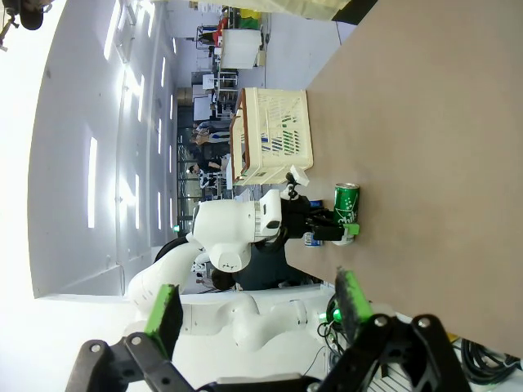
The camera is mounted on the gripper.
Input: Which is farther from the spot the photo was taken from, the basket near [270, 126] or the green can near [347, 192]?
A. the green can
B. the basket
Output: B
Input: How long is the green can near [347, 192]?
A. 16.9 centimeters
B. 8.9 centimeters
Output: B
